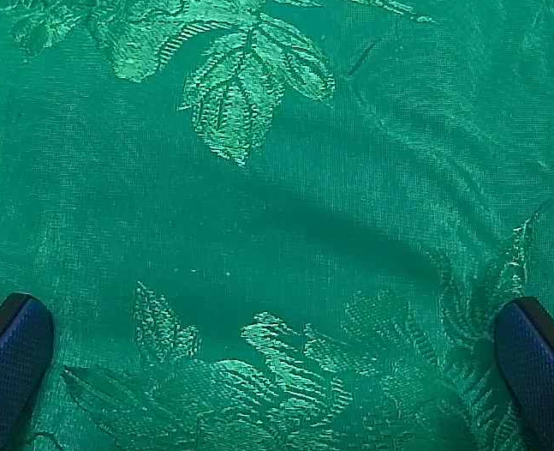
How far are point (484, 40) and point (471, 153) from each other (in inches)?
1.41

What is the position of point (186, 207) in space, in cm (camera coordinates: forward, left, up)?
(10.8, 1.9, 0.4)

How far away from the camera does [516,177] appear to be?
0.11 metres

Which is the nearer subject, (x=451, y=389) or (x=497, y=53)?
(x=451, y=389)

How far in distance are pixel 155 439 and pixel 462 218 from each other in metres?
0.08

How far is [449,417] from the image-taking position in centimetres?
9.3

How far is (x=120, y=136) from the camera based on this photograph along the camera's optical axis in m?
0.11

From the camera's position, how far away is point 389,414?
3.71 inches

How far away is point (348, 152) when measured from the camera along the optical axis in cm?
11.1

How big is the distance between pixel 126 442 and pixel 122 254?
0.04 m

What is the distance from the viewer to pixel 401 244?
10.5 cm

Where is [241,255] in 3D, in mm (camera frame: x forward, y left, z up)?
(104, 7, -6)

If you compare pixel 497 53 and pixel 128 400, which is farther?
pixel 497 53

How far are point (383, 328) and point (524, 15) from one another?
97 millimetres

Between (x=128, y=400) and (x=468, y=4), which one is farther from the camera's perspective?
(x=468, y=4)

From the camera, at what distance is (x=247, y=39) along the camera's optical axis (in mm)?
126

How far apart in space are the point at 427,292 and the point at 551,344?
28 millimetres

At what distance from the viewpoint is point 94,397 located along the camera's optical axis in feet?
0.31

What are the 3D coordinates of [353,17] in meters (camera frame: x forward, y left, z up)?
(0.128, -0.020, 0.053)

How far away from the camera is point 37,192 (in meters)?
0.11

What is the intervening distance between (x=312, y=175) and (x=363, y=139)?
0.047ft
